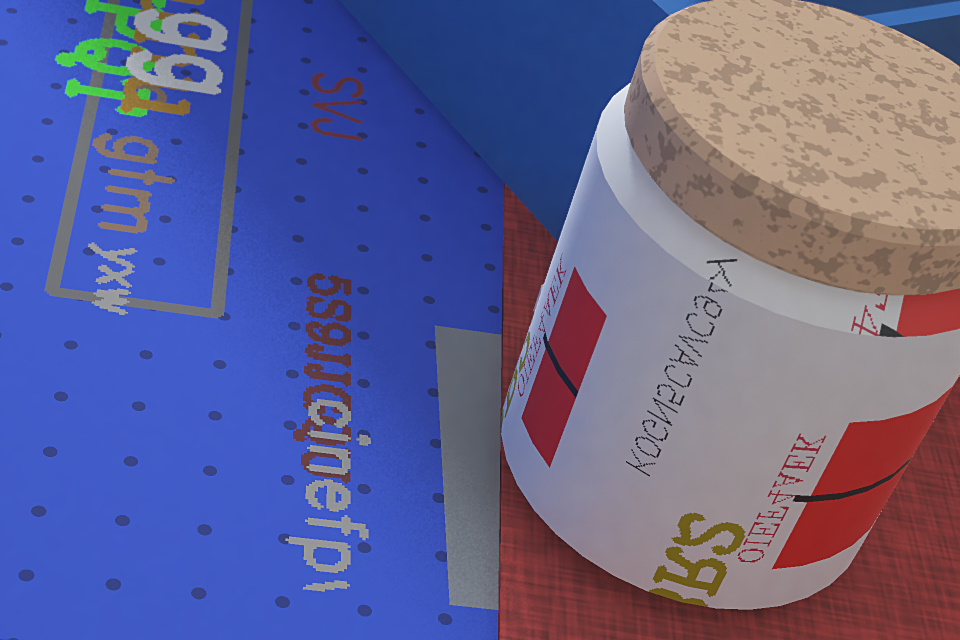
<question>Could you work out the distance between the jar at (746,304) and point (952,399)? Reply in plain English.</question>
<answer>Somewhere around 14.9 cm.</answer>
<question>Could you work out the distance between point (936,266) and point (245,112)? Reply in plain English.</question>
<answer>Somewhere around 21.5 cm.</answer>
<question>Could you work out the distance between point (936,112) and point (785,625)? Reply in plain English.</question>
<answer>Somewhere around 11.0 cm.</answer>
